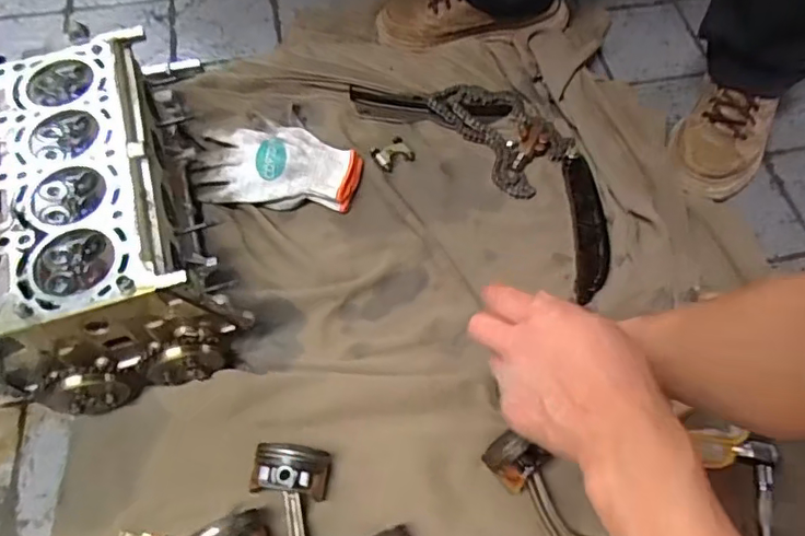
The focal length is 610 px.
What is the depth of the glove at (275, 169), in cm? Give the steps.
Edges: (190, 163), (363, 172)
Actual span ≈ 21.9 cm
Span in the image = √((363 - 190)² + (172 - 163)²) = 173 px
Depth = focal length · actual span / span in the image = 610 · 21.9 / 173 = 77.2 cm
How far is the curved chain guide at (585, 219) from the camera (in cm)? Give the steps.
Edges: (576, 151), (590, 303)
Actual span ≈ 19.2 cm
Span in the image = √((590 - 576)² + (303 - 151)²) = 153 px
Depth = focal length · actual span / span in the image = 610 · 19.2 / 153 = 76.5 cm
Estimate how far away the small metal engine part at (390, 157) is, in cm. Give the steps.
Edges: (375, 165), (410, 146)
Actual span ≈ 5.2 cm
Span in the image = √((410 - 375)² + (165 - 146)²) = 40 px
Depth = focal length · actual span / span in the image = 610 · 5.2 / 40 = 79.3 cm
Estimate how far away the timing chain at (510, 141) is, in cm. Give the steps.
Edges: (428, 95), (534, 192)
Actual span ≈ 19.3 cm
Span in the image = √((534 - 428)² + (192 - 95)²) = 144 px
Depth = focal length · actual span / span in the image = 610 · 19.3 / 144 = 81.8 cm
